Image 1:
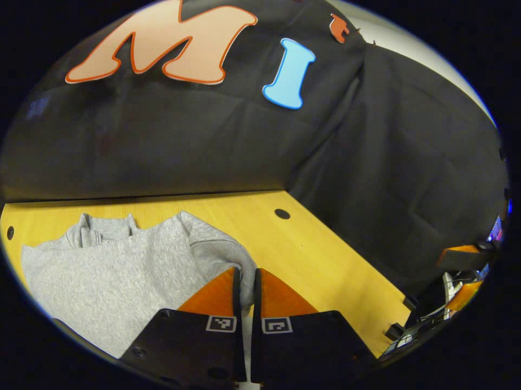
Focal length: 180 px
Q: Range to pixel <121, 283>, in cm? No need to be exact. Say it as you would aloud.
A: sixteen centimetres
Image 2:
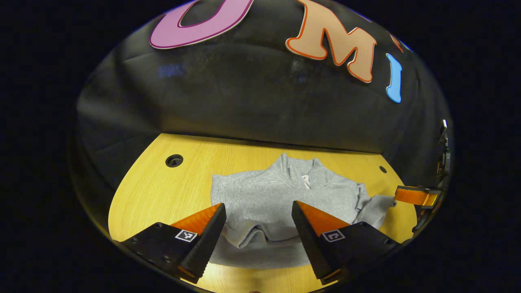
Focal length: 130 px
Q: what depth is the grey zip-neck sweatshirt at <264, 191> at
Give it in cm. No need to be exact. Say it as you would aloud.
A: twenty-eight centimetres
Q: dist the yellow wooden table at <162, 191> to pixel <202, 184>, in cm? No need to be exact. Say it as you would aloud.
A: twelve centimetres
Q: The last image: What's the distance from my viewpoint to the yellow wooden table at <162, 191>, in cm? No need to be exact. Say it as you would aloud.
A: twenty-four centimetres
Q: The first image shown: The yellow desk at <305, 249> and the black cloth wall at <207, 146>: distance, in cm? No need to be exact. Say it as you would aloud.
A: thirty-eight centimetres
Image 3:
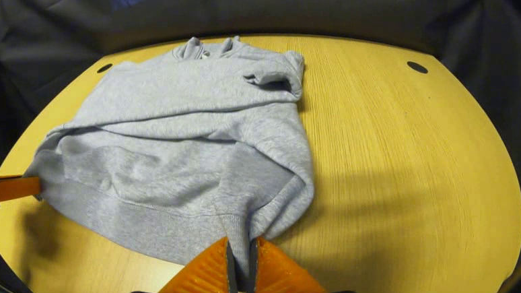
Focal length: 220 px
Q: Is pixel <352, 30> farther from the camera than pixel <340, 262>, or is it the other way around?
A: pixel <352, 30>
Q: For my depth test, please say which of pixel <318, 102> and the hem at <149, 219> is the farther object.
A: pixel <318, 102>
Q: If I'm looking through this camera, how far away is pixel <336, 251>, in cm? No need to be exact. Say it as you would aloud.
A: sixteen centimetres
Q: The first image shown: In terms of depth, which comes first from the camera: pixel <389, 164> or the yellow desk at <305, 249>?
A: the yellow desk at <305, 249>
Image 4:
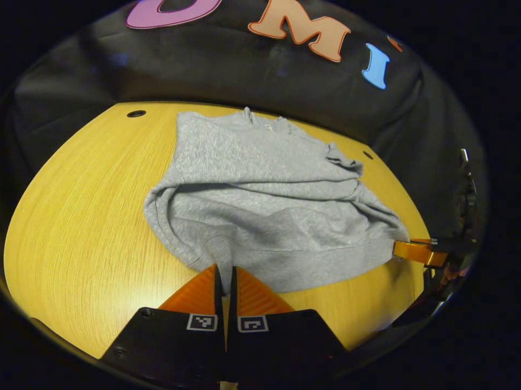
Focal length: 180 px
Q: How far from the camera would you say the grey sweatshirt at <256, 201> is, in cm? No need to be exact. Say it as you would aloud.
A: eighteen centimetres
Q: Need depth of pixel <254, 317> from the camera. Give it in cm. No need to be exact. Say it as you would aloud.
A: six centimetres
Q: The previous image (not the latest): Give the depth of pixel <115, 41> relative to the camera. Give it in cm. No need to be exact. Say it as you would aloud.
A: forty-eight centimetres
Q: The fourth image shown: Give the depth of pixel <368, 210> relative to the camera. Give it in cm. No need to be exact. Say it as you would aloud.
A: twenty-two centimetres
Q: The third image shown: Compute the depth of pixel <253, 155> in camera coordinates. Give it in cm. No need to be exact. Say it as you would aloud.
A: twenty-one centimetres
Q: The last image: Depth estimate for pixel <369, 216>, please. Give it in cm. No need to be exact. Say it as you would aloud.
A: twenty-two centimetres
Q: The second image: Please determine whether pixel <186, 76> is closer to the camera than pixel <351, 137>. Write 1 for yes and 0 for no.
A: 1
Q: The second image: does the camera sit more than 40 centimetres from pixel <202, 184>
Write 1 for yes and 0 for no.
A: 0
